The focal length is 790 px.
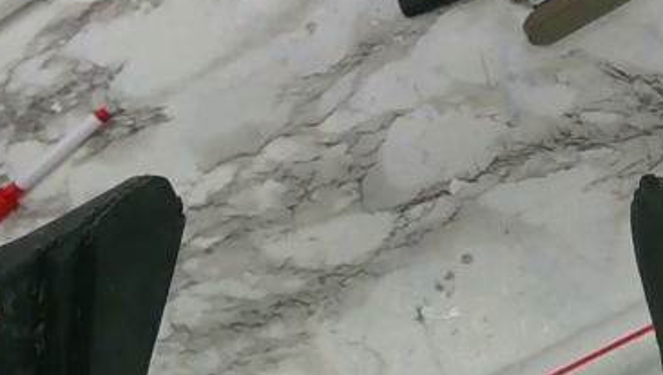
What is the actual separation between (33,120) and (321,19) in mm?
210

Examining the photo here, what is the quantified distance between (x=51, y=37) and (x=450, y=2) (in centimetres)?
28.4

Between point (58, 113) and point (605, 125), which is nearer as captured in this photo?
point (605, 125)

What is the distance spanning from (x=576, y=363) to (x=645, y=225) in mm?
223

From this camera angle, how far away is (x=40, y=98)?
53.8cm

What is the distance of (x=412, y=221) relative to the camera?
40.1 cm

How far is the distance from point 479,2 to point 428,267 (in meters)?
0.143

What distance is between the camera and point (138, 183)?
14.2cm

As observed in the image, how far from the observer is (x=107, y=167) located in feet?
1.632

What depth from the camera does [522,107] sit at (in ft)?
1.271

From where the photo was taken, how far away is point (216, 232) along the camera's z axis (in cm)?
45.2

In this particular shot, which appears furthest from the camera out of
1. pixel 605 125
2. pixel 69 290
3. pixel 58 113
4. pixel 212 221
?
pixel 58 113

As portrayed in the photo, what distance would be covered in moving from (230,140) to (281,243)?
7.2 centimetres

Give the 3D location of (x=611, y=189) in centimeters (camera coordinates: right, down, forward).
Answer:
(13.2, 0.1, 35.9)

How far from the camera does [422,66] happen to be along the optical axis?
0.417 m

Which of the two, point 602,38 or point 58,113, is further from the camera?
point 58,113

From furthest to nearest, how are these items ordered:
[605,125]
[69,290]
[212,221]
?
[212,221], [605,125], [69,290]

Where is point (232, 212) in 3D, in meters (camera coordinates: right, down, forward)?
(-0.053, 0.013, 0.450)

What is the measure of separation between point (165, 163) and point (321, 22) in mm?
124

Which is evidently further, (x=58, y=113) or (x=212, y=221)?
(x=58, y=113)

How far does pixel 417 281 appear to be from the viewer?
15.46 inches

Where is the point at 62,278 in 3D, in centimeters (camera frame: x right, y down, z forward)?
(-3.5, 1.1, 11.1)

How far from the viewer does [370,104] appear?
0.427m
